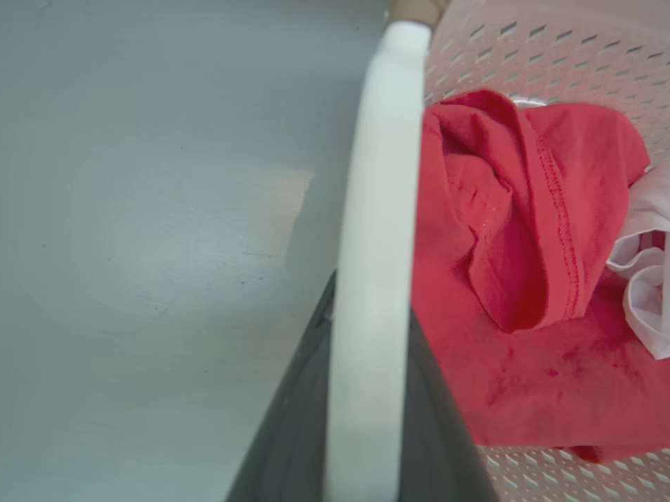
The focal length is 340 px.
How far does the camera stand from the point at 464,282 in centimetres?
16.7

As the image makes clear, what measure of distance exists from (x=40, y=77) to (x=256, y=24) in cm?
10.6

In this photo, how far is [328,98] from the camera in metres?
0.187

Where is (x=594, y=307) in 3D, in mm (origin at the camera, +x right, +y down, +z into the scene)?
(150, 33, 182)

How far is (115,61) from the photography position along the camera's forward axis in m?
0.172

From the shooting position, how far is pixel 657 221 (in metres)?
0.166

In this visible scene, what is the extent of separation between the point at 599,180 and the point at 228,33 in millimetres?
207

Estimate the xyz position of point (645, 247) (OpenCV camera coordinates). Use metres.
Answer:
(0.180, -0.003, 0.181)

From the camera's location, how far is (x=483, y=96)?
0.541 feet

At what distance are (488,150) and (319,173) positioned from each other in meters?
0.085

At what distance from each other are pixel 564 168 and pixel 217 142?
17.5cm

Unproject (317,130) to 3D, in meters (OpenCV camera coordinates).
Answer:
(-0.009, -0.064, 0.186)

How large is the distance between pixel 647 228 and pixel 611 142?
51 mm

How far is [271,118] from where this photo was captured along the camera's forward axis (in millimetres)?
185

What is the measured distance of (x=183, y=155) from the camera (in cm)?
17.8

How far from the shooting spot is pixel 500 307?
166 mm

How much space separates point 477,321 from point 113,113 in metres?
0.209

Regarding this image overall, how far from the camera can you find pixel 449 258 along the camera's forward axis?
15.7 centimetres
